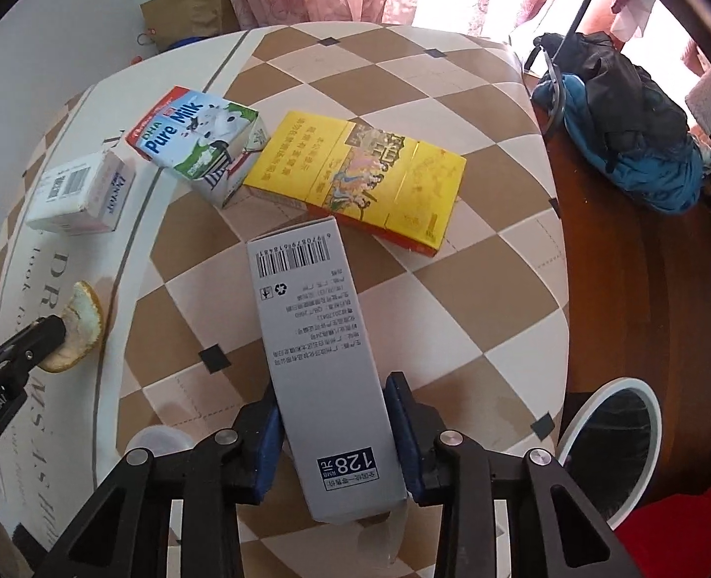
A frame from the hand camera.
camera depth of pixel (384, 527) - 114 mm
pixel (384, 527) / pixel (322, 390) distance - 88 mm
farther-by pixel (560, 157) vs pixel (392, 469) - 561 mm
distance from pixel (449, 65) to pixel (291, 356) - 220 mm
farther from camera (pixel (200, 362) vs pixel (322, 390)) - pixel (200, 362)
